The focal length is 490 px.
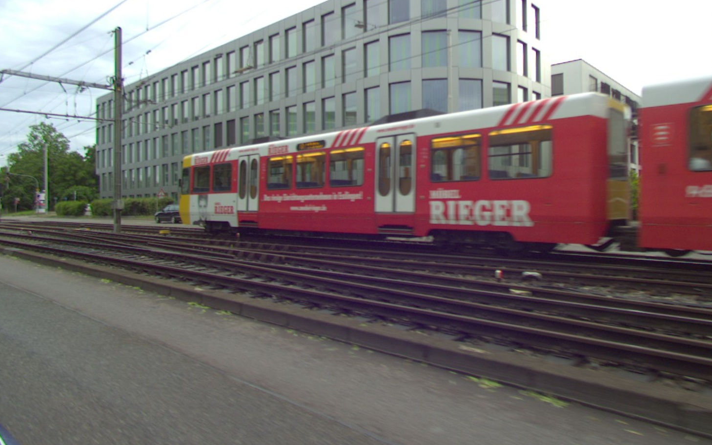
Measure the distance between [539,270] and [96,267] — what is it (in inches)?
347

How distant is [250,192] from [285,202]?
2.17 metres

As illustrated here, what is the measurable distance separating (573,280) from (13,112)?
25565mm

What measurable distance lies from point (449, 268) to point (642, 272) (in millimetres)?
3569

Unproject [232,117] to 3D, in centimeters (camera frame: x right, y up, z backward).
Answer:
(-1287, 1064, -5112)

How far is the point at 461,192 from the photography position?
11.4 meters

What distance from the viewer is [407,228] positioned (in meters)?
12.8

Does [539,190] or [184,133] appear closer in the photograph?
[539,190]

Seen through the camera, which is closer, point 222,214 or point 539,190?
point 539,190

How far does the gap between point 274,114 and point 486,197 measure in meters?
38.8

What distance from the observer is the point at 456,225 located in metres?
11.6

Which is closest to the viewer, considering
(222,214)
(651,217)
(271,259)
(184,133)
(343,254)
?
(651,217)

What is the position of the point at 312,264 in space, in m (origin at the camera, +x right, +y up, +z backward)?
(-0.95, -0.88, -10.80)

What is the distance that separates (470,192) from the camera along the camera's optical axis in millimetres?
11210

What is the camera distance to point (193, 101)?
189 feet

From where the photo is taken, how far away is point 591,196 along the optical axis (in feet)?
30.4

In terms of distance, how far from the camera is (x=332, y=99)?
41161 mm

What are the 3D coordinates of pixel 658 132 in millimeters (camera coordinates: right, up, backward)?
(5781, 1664, -8917)

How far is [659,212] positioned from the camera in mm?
8987

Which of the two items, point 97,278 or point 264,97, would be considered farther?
point 264,97

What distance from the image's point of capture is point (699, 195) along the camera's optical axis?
846cm

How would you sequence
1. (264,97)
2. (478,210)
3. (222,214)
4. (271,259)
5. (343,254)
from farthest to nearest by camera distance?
(264,97) > (222,214) > (343,254) > (271,259) > (478,210)

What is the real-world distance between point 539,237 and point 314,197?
7333 millimetres
